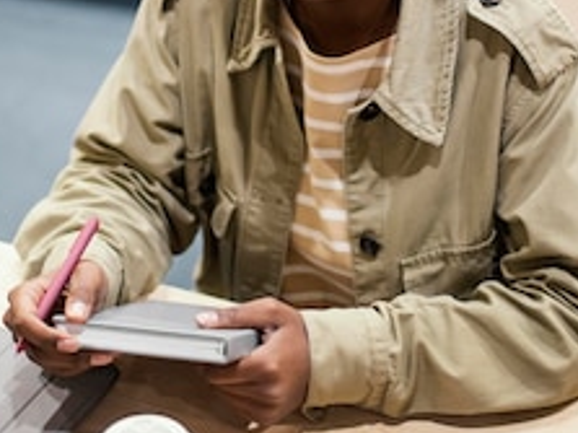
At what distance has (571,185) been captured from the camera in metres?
1.24

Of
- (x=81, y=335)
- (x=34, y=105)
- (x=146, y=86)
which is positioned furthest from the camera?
(x=34, y=105)

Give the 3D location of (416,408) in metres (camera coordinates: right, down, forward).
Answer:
(0.10, 0.15, 1.18)

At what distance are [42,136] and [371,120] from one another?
1370mm

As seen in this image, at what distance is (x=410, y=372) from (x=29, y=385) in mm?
305

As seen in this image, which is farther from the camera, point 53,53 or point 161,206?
point 53,53

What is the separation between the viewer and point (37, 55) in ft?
9.16

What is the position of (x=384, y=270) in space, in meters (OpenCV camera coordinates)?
(0.09, 0.05, 1.32)

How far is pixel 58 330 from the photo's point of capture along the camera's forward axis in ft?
3.75

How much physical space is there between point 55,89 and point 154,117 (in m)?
1.37

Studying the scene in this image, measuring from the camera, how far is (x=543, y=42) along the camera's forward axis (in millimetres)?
1242

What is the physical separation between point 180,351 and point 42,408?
145 millimetres

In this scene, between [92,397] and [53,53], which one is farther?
[53,53]

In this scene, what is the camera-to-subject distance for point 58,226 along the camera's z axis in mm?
1286

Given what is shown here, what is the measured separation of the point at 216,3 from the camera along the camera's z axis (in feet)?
4.38

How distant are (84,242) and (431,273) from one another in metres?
0.31

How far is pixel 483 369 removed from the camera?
46.1 inches

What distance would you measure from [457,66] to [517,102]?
0.06m

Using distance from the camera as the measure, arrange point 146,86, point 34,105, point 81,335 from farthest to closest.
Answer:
1. point 34,105
2. point 146,86
3. point 81,335

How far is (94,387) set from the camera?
3.92ft

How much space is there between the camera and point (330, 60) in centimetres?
132

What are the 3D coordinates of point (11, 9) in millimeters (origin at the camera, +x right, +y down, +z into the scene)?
(-554, -415, 2954)

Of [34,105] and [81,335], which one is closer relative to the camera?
[81,335]
